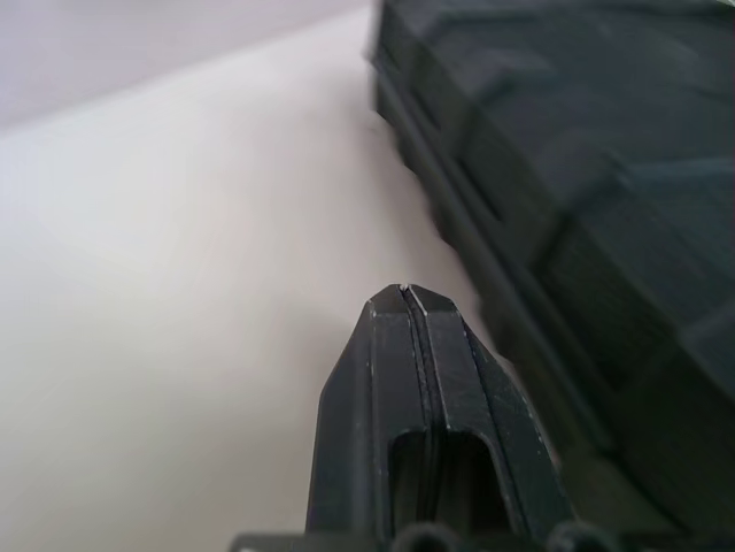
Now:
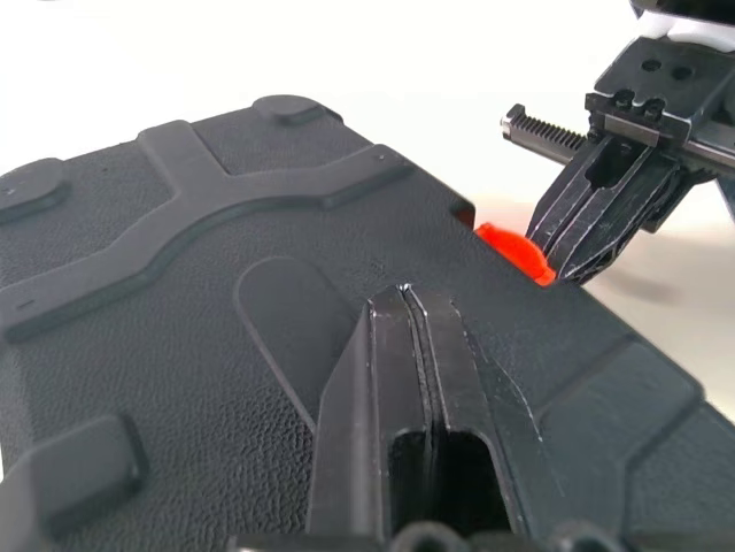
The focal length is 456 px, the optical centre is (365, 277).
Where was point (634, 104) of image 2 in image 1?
out of view
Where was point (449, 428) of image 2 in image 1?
on the gripper
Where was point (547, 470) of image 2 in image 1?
on the gripper
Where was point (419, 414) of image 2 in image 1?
on the gripper
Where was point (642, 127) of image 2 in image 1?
out of view
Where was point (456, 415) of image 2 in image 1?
on the gripper
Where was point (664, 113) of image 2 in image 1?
out of view
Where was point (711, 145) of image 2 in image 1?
out of view
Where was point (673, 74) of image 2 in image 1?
out of view
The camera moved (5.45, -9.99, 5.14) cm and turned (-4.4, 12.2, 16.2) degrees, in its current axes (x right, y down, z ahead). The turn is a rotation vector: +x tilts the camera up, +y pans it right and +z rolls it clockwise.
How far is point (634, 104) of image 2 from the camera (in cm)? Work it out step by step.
Match in image 1: out of view, so can't triangulate
Depth by eye ~ 14.3 cm
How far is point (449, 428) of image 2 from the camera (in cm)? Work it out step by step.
Match in image 1: it moves with the camera, so can't triangulate
Depth by eye ~ 5.8 cm
